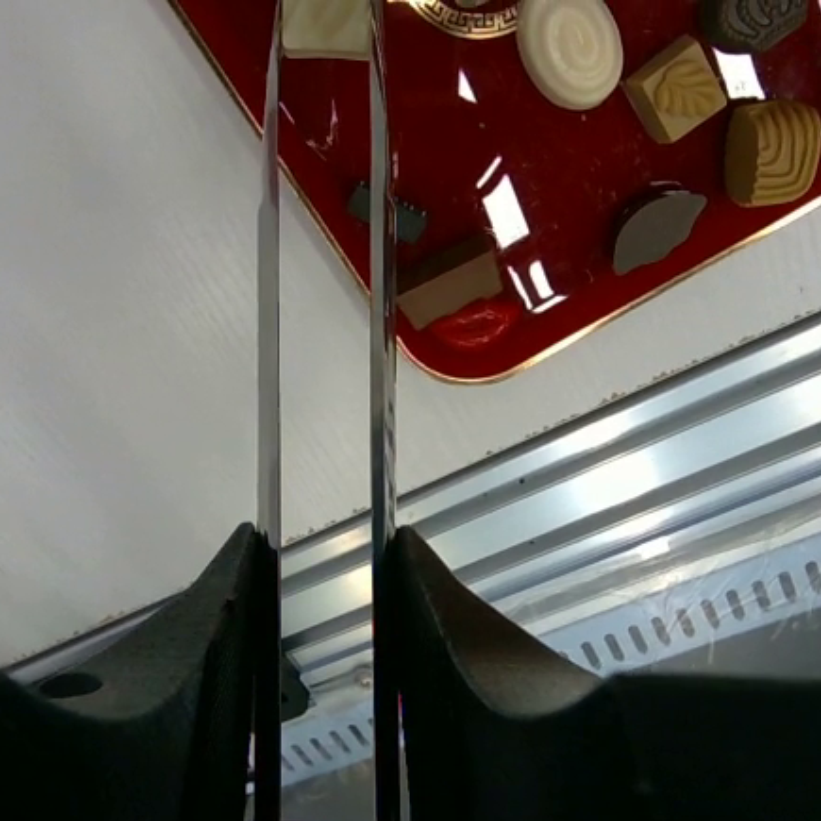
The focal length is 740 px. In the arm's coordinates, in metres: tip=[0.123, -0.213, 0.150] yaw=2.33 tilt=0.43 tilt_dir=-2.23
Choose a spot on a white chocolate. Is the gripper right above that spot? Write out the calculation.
White chocolate: pixel (570, 46)
Where the gripper would land: (355, 339)
Error right in the picture ≈ 0.063 m
Error up in the picture ≈ 0.095 m
Picture right, in the arm's axes = (cos(yaw), sin(yaw)) = (cos(2.33), sin(2.33)) = (-0.688, 0.725)
Picture up, in the arm's axes = (-sin(yaw), cos(yaw)) = (-0.725, -0.688)
Move = error right × picture right + error up × picture up = 0.063 × (-0.688, 0.725) + 0.095 × (-0.725, -0.688) = (-0.112, -0.020) m
Target = tip + move = (0.123, -0.213) + (-0.112, -0.020) = (0.011, -0.233) m
Distance to move = √((-0.112)² + (-0.020)²) = 0.114 m
Lined up (within 0.02 m)? 0.114 ≥ 0.02, so no
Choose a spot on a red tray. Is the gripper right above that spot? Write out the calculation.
Red tray: pixel (474, 123)
Where the gripper would land: (355, 339)
Error right in the picture ≈ 0.037 m
Error up in the picture ≈ 0.074 m
Picture right, in the arm's axes = (cos(yaw), sin(yaw)) = (cos(2.33), sin(2.33)) = (-0.688, 0.725)
Picture up, in the arm's axes = (-sin(yaw), cos(yaw)) = (-0.725, -0.688)
Move = error right × picture right + error up × picture up = 0.037 × (-0.688, 0.725) + 0.074 × (-0.725, -0.688) = (-0.079, -0.024) m
Target = tip + move = (0.123, -0.213) + (-0.079, -0.024) = (0.044, -0.237) m
Distance to move = √((-0.079)² + (-0.024)²) = 0.083 m
Lined up (within 0.02 m)? 0.083 ≥ 0.02, so no
